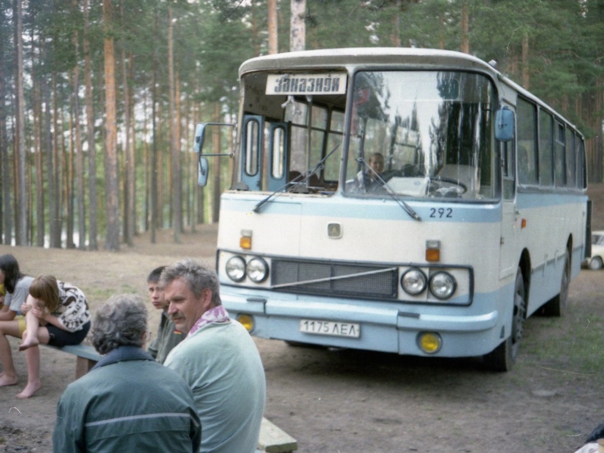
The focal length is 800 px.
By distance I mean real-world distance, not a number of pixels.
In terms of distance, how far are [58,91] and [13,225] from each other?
299 inches

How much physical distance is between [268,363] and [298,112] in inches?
111

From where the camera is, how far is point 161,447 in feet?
9.33

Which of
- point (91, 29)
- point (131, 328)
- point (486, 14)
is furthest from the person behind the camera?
point (486, 14)

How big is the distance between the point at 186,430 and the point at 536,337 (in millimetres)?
8829

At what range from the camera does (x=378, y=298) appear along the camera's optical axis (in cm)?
724

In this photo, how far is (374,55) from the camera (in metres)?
7.40

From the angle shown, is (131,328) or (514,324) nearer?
(131,328)

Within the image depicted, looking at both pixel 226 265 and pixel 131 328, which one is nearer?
pixel 131 328

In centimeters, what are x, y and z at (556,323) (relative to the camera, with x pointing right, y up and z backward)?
(387, -147, -1226)

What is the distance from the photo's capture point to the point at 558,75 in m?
27.9

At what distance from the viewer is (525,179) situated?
29.1 feet

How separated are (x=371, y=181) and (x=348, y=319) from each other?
1.28m

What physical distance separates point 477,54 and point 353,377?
16948 millimetres

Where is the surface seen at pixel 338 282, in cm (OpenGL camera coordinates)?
(34, -51, -739)

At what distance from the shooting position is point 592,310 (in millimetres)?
13830

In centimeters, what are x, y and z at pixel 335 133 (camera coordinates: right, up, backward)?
(33, 90, -773)

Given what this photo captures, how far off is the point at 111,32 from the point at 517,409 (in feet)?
36.2

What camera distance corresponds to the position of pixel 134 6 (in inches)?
612

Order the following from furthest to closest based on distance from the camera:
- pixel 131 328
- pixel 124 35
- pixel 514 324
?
pixel 124 35, pixel 514 324, pixel 131 328

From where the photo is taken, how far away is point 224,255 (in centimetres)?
793

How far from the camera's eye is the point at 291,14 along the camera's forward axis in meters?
19.4

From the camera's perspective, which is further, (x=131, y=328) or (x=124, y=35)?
(x=124, y=35)
